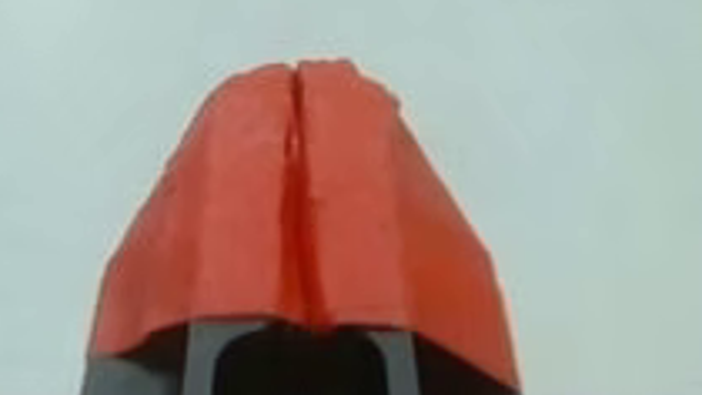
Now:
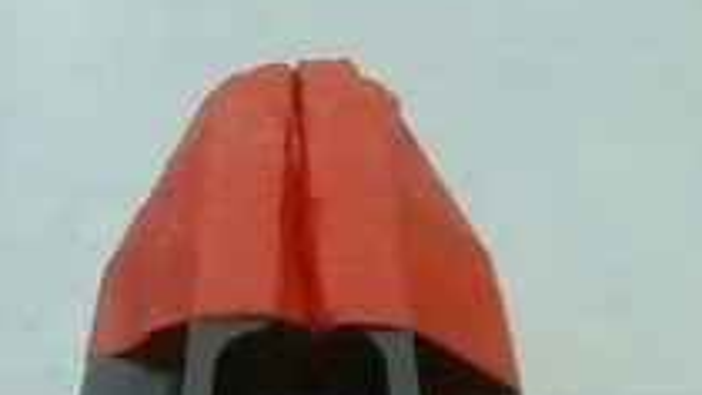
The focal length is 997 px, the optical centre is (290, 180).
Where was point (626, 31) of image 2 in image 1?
[550, 100]
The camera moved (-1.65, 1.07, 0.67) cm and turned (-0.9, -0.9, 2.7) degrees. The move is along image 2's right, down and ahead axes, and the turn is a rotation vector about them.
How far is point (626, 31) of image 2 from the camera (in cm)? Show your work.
In image 1: (550, 100)
Lens distortion: small
Without the rotation = (550, 100) rotated by (0.9, 0.9, -2.7) degrees = (563, 71)
Disparity in x = 563 - 626 = -63 px
Pixels from centre = 563 - 290 = 273 px
Depth = (focal length * move right - pixels from centre * move ahead) / disparity = (997 * (-1.65) - 273 * 0.67) / (-63) = (-1645.05 - 182.91) / (-63) = -1827.96 / (-63) = 29.0 cm
